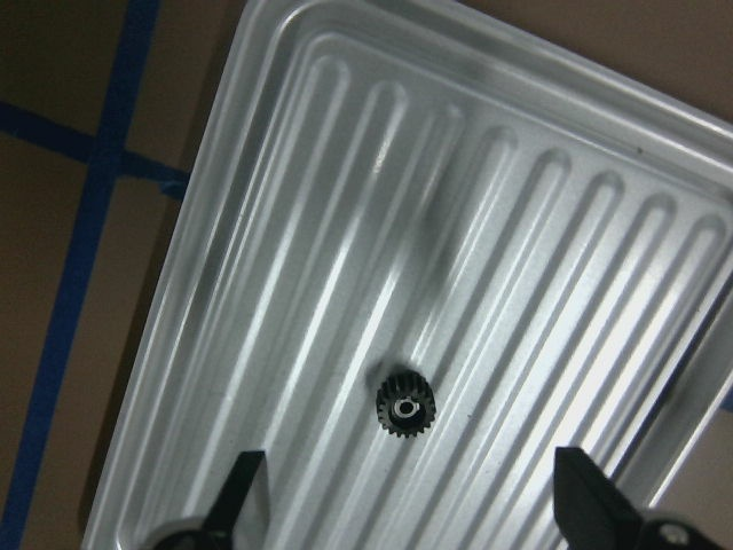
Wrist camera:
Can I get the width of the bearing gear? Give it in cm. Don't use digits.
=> two centimetres
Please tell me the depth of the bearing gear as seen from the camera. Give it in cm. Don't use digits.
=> nineteen centimetres
